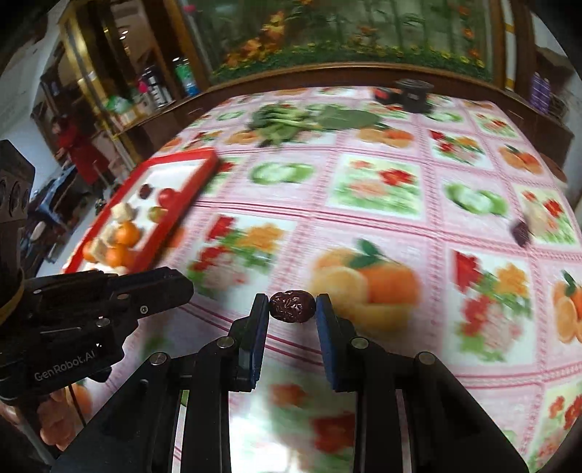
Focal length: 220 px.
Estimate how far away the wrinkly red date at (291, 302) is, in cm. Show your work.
Real size: about 1.9 cm
Edges: (291, 323), (292, 290)
Size in pixels = sqrt((292 - 291)^2 + (323 - 290)^2) = 33 px
Depth = focal length * real size / size in pixels = 220 * 1.9 / 33 = 12.7 cm
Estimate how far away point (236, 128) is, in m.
0.41
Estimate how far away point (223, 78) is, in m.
1.08
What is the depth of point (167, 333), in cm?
16.8
